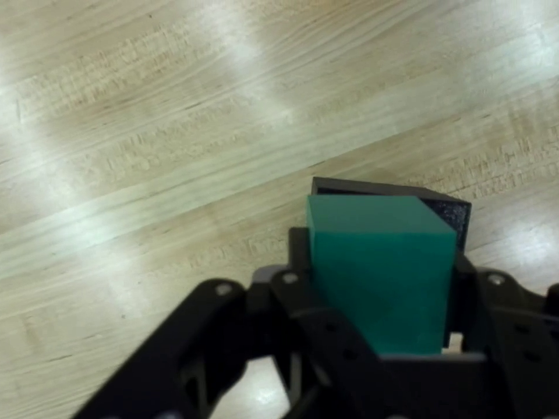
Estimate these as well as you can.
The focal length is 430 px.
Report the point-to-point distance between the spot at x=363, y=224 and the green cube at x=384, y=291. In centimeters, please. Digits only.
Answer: 2
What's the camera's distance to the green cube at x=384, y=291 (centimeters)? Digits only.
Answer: 14
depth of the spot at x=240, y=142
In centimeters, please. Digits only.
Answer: 25
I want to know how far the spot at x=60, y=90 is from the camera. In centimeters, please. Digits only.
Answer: 25
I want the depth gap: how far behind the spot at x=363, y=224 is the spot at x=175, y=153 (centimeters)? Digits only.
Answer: 11
